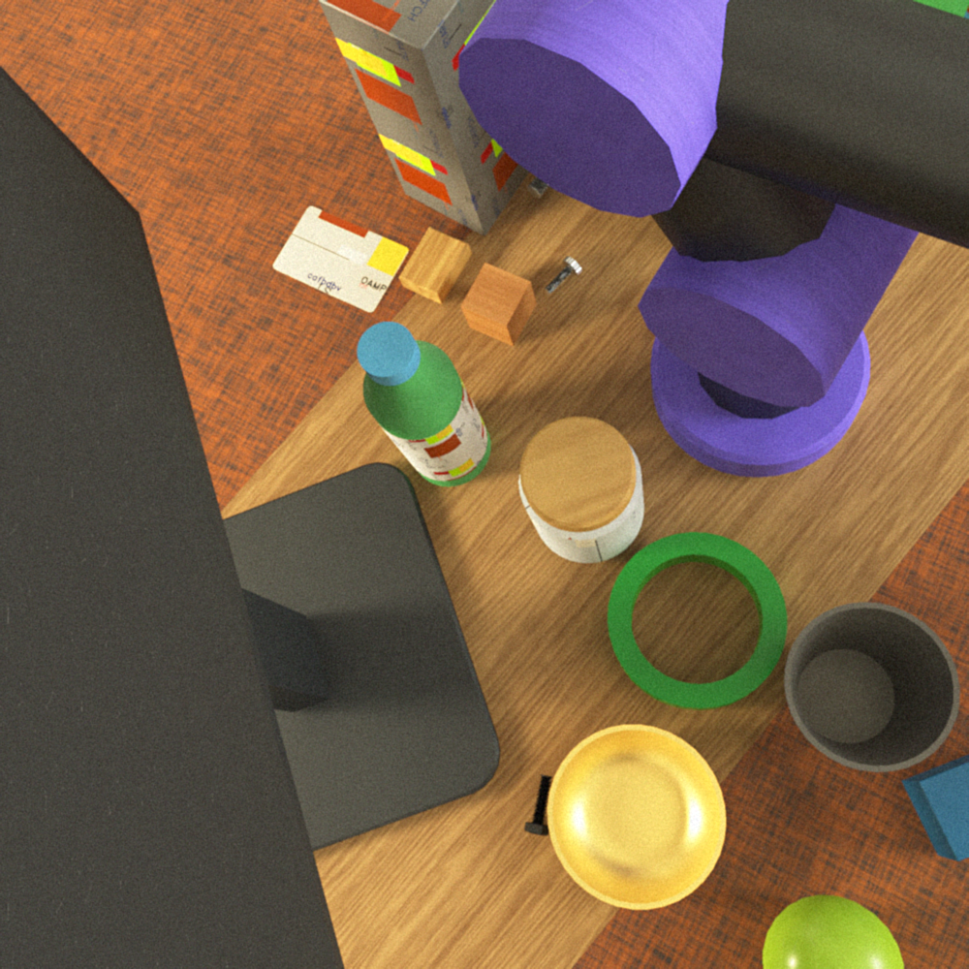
the cup located at x=872, y=687 to the surface at x=924, y=229 dist: 299 mm.
the surface at x=456, y=625 distance from viewpoint: 649 mm.
sensor-to-surface at x=966, y=51 distance: 367 mm.
depth to the block located at x=435, y=265: 708 mm.
range to the surface at x=420, y=628: 651 mm.
the bolt located at x=567, y=270 / the surface at x=420, y=628 distance: 256 mm.
nearer to lens (the cup located at x=872, y=687 / the bolt located at x=567, y=270): The cup.
nearest to cam (the surface at x=924, y=229|the surface at x=765, y=840): The surface at x=924, y=229.
